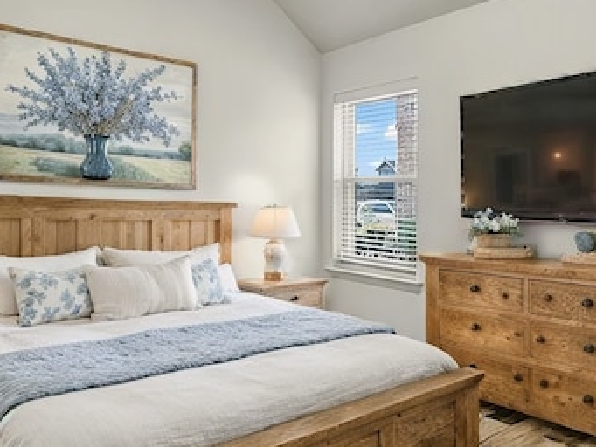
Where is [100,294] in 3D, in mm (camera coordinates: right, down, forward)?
(-1065, 376, 2961)

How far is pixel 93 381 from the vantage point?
6.23 ft

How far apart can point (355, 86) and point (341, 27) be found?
0.50 m

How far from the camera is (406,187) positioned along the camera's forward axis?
4.40 metres

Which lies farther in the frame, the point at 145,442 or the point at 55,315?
the point at 55,315

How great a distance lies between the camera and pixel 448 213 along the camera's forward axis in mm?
4016

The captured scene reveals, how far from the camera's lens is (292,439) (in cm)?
182

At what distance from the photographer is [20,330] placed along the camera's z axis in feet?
8.60

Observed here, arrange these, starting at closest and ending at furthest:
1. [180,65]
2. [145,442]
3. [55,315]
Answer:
[145,442], [55,315], [180,65]

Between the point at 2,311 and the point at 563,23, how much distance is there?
11.8 ft

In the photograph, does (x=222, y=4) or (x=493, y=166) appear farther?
(x=222, y=4)

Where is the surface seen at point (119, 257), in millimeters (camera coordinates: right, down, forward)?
(-1106, 206, 3400)

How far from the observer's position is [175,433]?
168 cm

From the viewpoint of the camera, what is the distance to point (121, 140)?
3.79 metres

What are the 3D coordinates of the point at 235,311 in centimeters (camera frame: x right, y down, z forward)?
(-36, 49, 312)

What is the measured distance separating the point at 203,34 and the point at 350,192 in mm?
1804

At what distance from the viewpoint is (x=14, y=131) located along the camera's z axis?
11.0ft

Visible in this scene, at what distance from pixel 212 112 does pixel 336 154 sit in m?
1.22

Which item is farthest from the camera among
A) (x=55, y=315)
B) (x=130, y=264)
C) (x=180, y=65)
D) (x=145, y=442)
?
(x=180, y=65)

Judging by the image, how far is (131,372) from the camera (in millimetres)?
2008

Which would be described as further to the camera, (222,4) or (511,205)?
(222,4)

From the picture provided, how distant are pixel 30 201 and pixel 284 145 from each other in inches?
83.2

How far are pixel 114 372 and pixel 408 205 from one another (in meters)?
2.92
